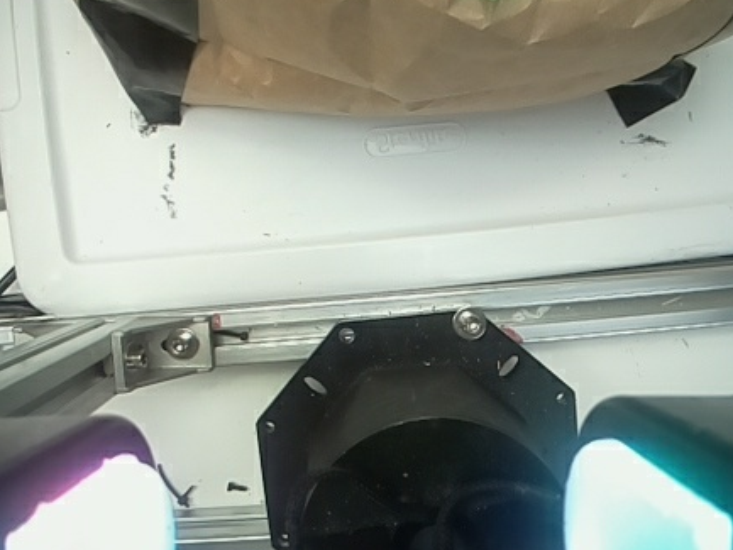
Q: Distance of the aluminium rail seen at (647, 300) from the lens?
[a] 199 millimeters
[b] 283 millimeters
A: [b] 283 millimeters
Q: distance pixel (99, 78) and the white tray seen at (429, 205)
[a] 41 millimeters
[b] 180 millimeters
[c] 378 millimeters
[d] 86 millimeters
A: [b] 180 millimeters
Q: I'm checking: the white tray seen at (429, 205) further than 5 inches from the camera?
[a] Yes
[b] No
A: [a] Yes
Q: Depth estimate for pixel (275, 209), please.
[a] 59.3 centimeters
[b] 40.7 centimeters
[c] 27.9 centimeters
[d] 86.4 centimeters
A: [c] 27.9 centimeters
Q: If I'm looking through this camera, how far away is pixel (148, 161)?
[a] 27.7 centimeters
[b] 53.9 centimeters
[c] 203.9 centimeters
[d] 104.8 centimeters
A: [a] 27.7 centimeters
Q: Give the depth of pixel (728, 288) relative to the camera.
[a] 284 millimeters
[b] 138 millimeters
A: [a] 284 millimeters
